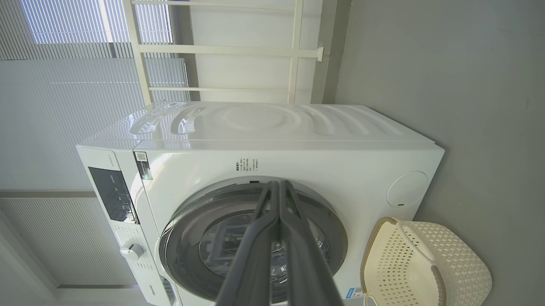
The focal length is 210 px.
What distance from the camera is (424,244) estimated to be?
375mm

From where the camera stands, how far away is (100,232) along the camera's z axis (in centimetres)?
141.7

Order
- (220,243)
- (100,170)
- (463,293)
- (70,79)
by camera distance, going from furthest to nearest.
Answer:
(70,79)
(220,243)
(100,170)
(463,293)

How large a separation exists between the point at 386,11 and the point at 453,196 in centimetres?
61.4

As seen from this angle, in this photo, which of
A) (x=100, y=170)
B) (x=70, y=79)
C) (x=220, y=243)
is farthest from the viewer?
(x=70, y=79)

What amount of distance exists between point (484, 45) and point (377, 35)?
42.5 centimetres

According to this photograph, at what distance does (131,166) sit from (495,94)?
696mm

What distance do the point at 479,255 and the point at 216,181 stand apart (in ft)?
1.755

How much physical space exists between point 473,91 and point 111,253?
2152 mm

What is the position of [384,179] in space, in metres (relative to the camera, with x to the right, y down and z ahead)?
(0.248, 0.059, 0.459)

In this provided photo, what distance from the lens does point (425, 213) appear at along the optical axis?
1.685ft

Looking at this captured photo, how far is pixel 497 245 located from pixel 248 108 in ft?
2.066

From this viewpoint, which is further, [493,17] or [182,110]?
[182,110]

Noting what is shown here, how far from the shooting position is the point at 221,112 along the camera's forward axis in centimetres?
59.0

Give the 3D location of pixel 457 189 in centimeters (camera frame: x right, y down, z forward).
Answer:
(39.9, 7.7, 43.5)

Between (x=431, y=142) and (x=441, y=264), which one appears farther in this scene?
(x=431, y=142)

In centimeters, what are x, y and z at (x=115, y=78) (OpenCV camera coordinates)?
(-78.7, -37.6, 100.4)

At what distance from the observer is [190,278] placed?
19.90 inches

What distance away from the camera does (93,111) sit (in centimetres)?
106.4

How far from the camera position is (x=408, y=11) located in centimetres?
57.0

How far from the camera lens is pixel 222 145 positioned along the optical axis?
41.6 centimetres

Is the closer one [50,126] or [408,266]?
[408,266]

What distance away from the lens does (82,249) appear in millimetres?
1468
